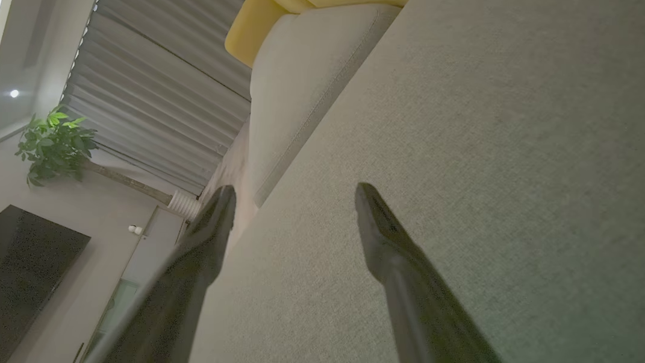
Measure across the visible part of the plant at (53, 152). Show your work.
Actual span ~ 76.0 cm
Endpoints: (37, 186), (69, 121)
Span in the image = sqrt((69 - 37)**2 + (186 - 121)**2) = 72 px
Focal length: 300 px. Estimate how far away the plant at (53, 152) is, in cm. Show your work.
Distance from the camera = focal length * actual span / span in the image = 300 * 76.0 / 72 = 316.7 cm
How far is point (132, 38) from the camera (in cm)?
349.1
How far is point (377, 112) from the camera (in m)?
0.302
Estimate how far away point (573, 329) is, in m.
0.114
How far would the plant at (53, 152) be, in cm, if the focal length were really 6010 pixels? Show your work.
Distance from the camera = focal length * actual span / span in the image = 6010 * 76.0 / 72 = 6343.9 cm
